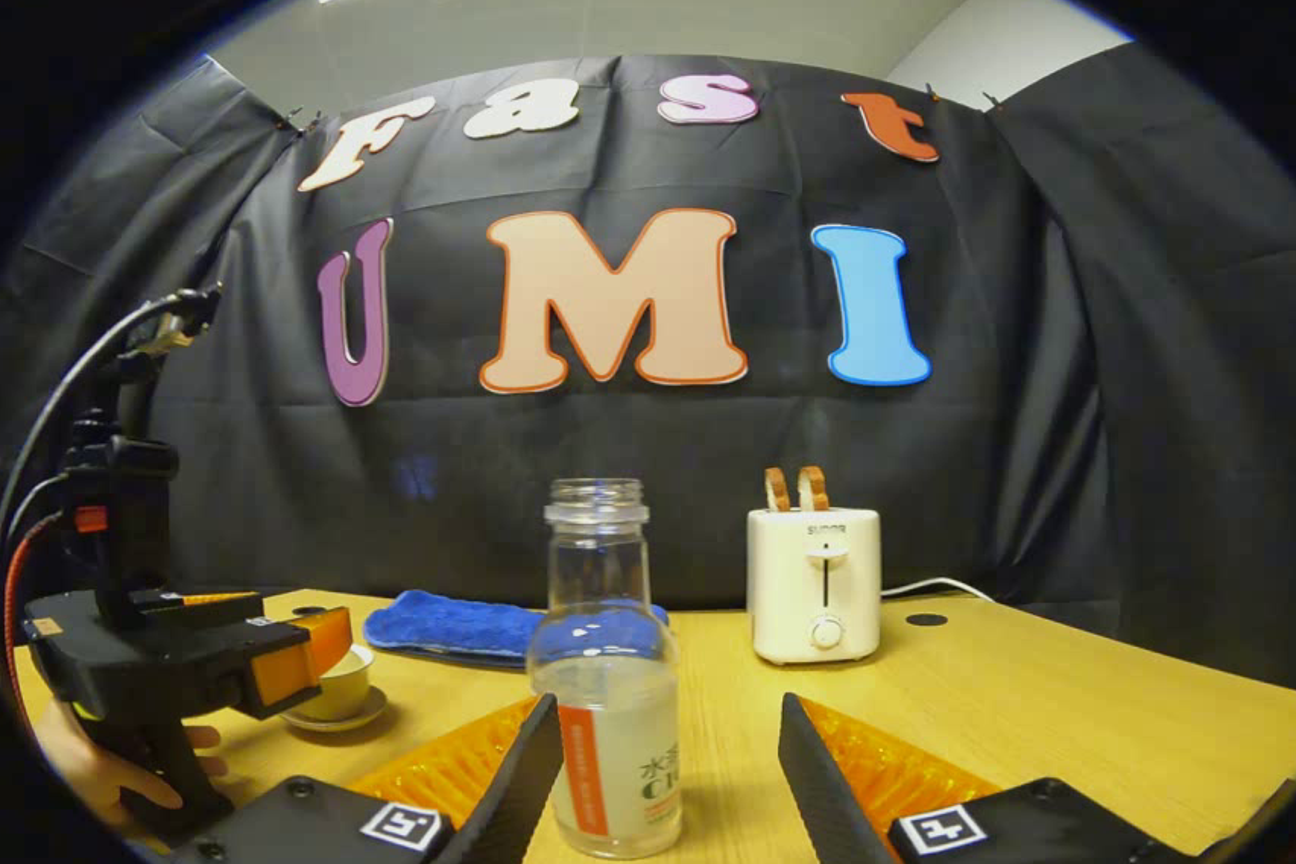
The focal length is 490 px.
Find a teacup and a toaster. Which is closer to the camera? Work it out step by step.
Teacup: at (338, 684), depth: about 25.4 cm
Toaster: at (815, 580), depth: about 43.8 cm
Depths: 25.4 < 43.8
Closer: teacup
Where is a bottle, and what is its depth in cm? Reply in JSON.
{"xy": [608, 694], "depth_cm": 16.4}
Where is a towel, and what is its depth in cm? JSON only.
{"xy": [448, 626], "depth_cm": 46.1}
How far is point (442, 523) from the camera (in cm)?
66.5
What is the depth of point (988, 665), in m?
0.384
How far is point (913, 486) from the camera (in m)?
0.650
